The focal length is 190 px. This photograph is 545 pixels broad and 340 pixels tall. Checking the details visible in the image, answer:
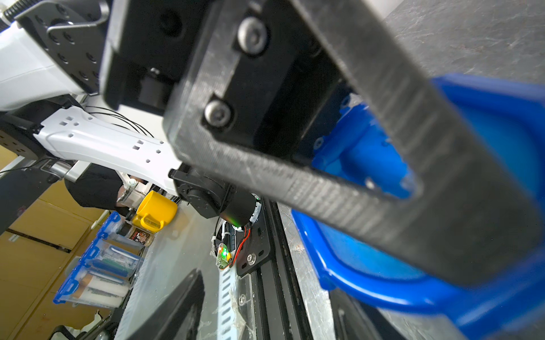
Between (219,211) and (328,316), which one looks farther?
(219,211)

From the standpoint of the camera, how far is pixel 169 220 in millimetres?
623

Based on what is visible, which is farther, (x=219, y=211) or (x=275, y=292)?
(x=219, y=211)

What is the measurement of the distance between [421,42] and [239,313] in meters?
0.480

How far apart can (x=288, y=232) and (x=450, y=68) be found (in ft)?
0.984

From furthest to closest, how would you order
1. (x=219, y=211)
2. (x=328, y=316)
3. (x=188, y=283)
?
(x=219, y=211) → (x=328, y=316) → (x=188, y=283)

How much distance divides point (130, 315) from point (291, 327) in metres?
0.477

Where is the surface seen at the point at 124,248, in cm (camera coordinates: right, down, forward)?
(-46.7, 24.1, 62.3)

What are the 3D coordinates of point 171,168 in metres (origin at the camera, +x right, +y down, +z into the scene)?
(-0.132, -0.001, 0.262)

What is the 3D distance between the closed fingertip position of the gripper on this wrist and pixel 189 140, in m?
0.074

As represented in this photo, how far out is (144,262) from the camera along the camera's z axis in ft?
1.975

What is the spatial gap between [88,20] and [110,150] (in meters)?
0.177

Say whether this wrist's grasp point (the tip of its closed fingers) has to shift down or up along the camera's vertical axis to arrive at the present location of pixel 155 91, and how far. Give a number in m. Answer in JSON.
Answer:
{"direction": "up", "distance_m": 0.076}

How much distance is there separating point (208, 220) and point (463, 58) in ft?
1.695

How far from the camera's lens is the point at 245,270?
0.281 meters

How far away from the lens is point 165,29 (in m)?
0.053

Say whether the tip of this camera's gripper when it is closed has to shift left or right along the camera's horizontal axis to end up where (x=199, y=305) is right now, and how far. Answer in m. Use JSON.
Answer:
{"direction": "left", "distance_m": 0.031}

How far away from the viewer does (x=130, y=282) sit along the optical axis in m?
0.590

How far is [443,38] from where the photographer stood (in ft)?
0.942

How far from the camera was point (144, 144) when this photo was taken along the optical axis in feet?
0.881

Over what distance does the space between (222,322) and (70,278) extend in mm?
501

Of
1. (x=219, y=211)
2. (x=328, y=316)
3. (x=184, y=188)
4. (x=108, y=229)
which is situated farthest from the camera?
(x=108, y=229)

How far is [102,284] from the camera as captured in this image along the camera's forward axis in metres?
0.529

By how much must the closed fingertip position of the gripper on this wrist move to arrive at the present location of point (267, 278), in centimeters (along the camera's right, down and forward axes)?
(0.0, 8.8, 16.2)

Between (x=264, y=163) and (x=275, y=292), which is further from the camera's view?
(x=275, y=292)

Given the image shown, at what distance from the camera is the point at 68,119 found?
25.8cm

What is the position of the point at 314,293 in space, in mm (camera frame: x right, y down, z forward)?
(53, 128, 210)
